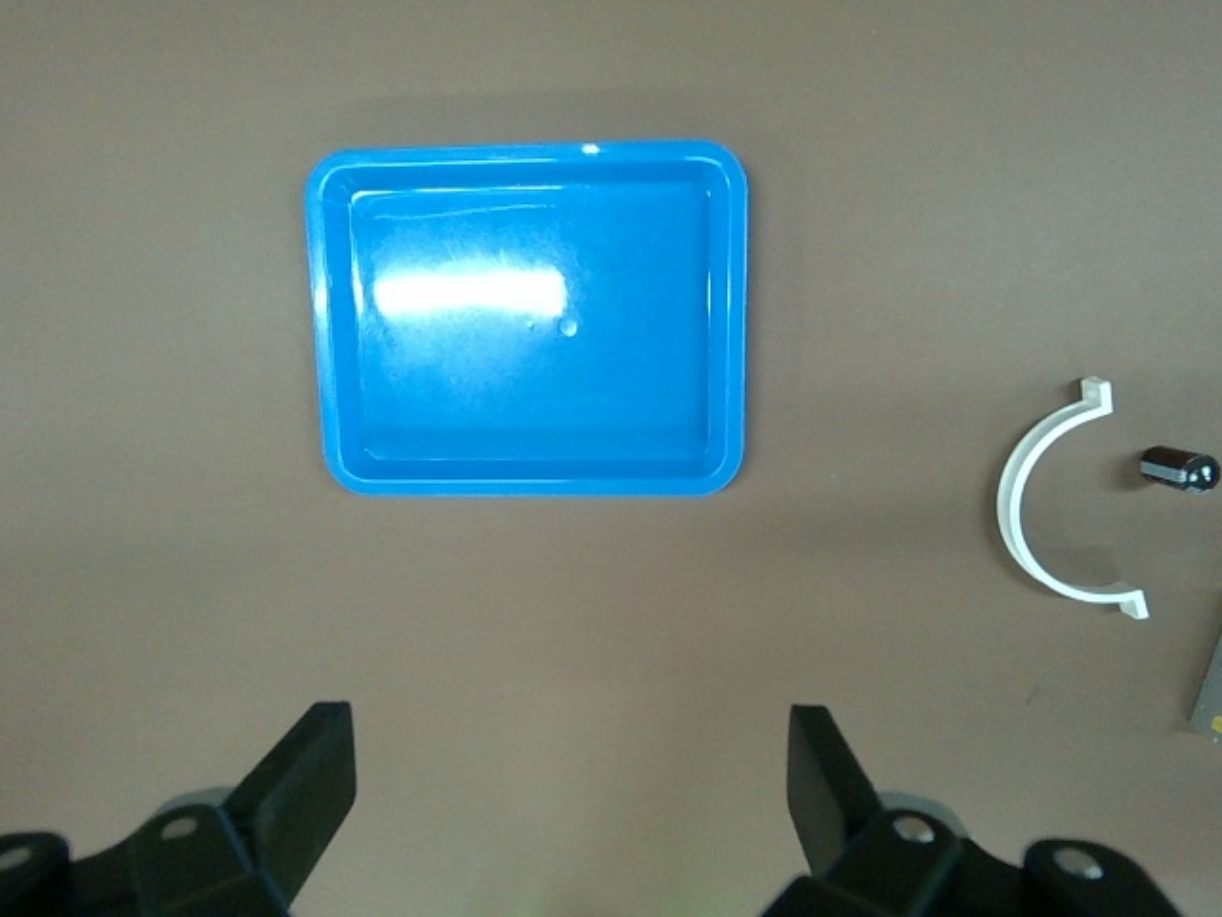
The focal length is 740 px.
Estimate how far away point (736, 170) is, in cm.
53.9
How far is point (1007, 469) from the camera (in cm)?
58.7
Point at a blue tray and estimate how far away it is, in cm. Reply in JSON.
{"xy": [531, 306], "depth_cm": 59.0}
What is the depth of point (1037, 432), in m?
0.577
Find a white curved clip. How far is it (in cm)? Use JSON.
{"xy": [1096, 390], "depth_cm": 56.2}
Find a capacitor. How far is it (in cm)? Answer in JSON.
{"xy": [1194, 472], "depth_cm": 54.5}
